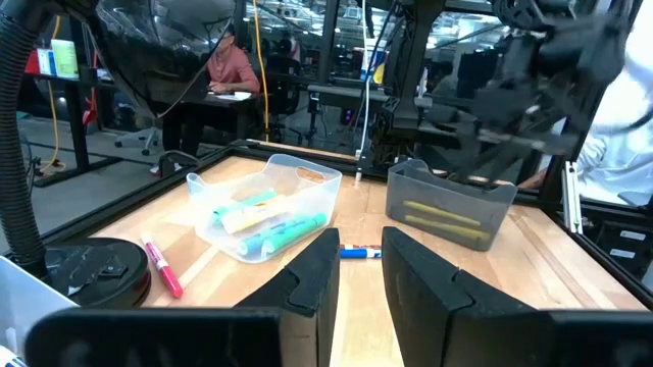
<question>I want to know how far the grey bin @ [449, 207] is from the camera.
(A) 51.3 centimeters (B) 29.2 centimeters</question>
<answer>(A)</answer>
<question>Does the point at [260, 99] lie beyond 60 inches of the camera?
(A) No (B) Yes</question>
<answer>(B)</answer>
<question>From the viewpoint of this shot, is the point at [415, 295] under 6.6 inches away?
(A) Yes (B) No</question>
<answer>(A)</answer>
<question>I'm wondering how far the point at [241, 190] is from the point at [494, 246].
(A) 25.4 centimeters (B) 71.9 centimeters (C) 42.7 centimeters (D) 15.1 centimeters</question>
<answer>(C)</answer>
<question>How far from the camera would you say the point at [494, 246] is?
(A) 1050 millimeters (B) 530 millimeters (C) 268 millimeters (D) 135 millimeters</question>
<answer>(B)</answer>
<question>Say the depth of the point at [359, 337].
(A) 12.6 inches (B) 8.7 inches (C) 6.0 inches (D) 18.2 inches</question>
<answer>(A)</answer>
